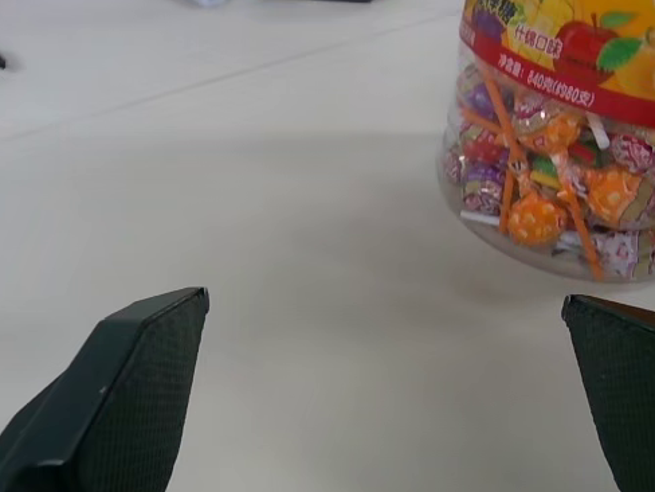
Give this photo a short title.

Lollipop jar near gripper

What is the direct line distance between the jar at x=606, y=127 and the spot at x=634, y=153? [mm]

14 millimetres.

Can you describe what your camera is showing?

Your two dark gripper fingers are open over a plain whitish surface, with a clear plastic jar of colourful wrapped lollipops at the upper right.

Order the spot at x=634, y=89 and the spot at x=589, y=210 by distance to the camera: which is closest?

The spot at x=634, y=89.

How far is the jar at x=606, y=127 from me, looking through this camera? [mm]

182 millimetres.

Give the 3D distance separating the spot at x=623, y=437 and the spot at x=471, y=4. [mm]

177 millimetres.

